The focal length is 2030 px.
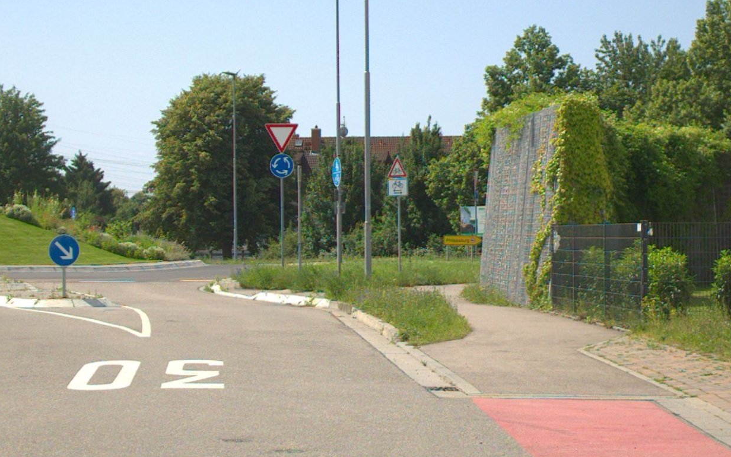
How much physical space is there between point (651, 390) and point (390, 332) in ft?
31.0

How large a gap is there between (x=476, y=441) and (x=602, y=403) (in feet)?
12.2

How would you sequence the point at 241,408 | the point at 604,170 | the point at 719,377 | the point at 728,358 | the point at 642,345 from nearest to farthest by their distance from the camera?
the point at 241,408 → the point at 719,377 → the point at 728,358 → the point at 642,345 → the point at 604,170

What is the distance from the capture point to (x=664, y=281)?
29.9 meters

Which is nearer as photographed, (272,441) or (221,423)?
(272,441)

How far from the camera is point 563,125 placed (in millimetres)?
37686

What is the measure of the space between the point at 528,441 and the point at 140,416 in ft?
10.6

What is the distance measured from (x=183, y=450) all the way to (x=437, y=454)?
5.70 feet

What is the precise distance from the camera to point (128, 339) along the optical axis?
2617 cm

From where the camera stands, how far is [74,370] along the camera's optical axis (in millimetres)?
21177

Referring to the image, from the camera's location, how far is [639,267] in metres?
31.2

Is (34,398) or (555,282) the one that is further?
(555,282)

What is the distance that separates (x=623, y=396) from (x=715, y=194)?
120 ft

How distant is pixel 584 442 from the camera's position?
14729 mm

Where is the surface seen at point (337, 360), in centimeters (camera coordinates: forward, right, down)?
(2308, -32, 149)

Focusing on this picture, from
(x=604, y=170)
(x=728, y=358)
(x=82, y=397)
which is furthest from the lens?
(x=604, y=170)

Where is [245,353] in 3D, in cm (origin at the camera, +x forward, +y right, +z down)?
(2397, -141, 146)

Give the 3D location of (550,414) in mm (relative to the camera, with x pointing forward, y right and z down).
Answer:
(17007, 1548, 1545)

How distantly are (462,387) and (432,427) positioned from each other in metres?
4.24

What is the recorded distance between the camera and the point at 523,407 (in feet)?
57.3

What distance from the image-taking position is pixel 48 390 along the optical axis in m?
18.8

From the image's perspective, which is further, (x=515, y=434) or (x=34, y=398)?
(x=34, y=398)

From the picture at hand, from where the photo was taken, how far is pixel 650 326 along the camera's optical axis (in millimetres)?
28016
